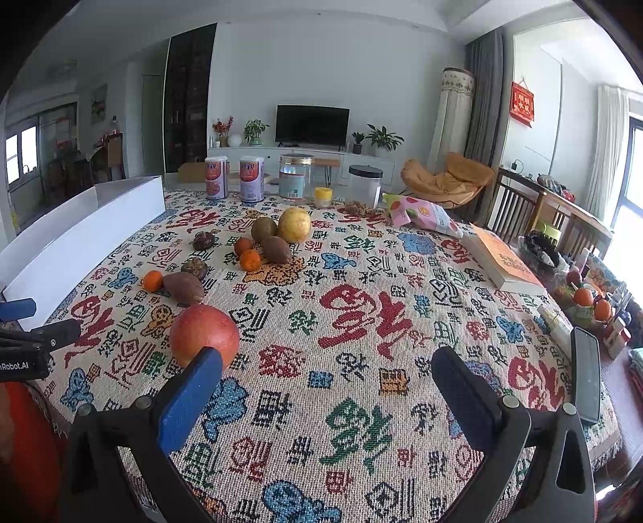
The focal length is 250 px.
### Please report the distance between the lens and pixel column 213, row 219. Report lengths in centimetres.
51.4 centimeters

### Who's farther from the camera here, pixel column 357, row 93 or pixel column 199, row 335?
pixel column 357, row 93

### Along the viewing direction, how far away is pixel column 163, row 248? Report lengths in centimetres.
39.6 centimeters

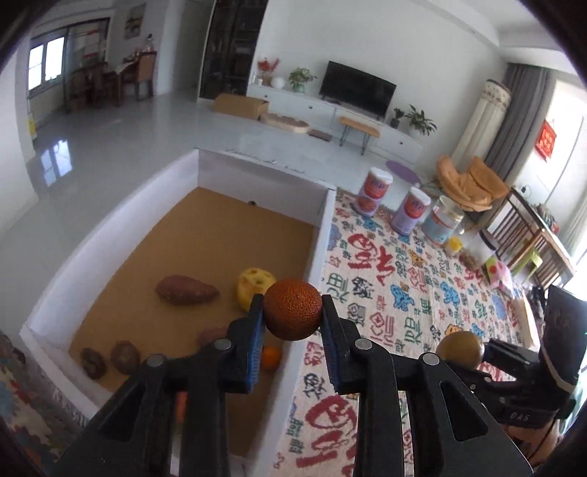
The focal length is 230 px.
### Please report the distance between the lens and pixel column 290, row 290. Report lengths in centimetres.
11.2 centimeters

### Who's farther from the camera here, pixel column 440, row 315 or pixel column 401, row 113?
pixel column 401, row 113

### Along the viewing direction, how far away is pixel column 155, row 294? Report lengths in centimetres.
29.1 centimeters

